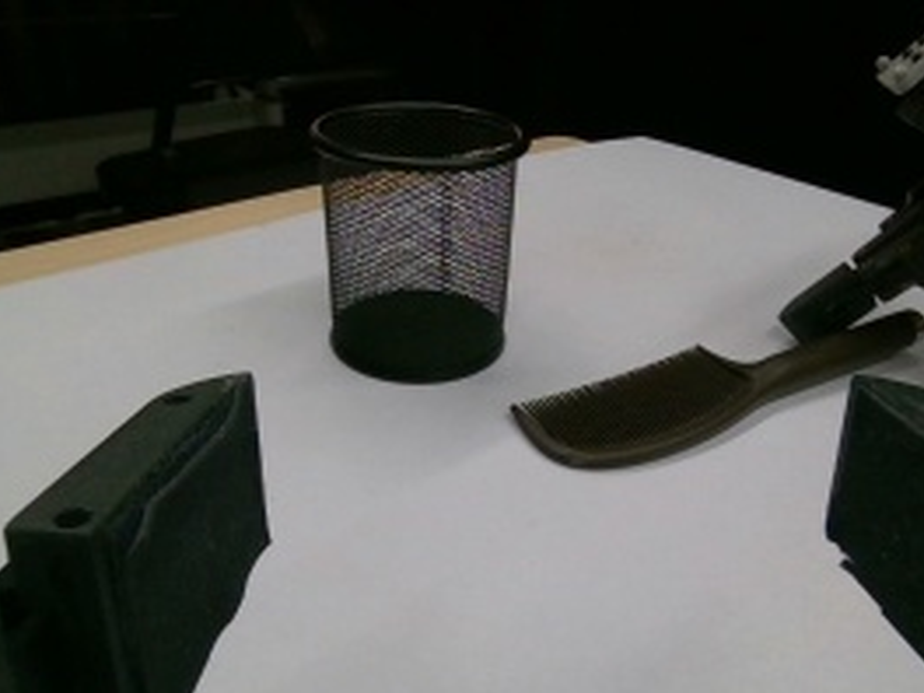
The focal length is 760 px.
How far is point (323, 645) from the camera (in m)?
0.22
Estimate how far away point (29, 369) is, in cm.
32.8
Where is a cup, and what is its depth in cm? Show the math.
Location: (411, 138)
Opposite edges: (420, 103), (420, 379)
Size in the image = 379 - 103 = 276 px
Physical size: about 12.8 cm
Depth = focal length * physical size / size in the image = 760 * 12.8 / 276 = 35.2 cm
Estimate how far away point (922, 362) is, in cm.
38.3
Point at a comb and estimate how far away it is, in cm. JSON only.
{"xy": [645, 411], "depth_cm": 32.2}
